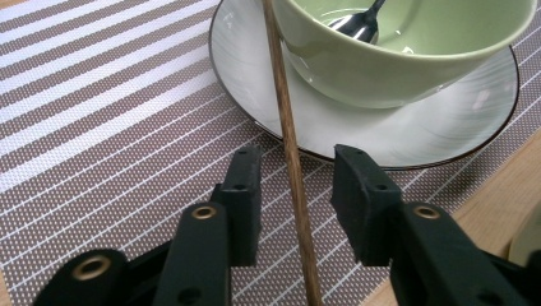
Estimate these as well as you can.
Q: What is the distance between the camera and the plate at (408, 134)?
A: Approx. 16.2 centimeters.
Q: the depth at the spoon at (361, 22)?
A: Approx. 15.9 centimeters.
Q: How far away does pixel (458, 202) sit from the point where this was shot?
A: Approx. 15.3 centimeters.
Q: Out of the wooden chopstick at (285, 121) and pixel (471, 50), which is closer in?
A: The wooden chopstick at (285, 121).
Q: Tell me the distance from the viewpoint to pixel (68, 160).
A: Approx. 15.4 centimeters.
Q: Please tell me whether pixel (204, 218) or pixel (285, 259) is farther from the camera.
A: Pixel (285, 259).
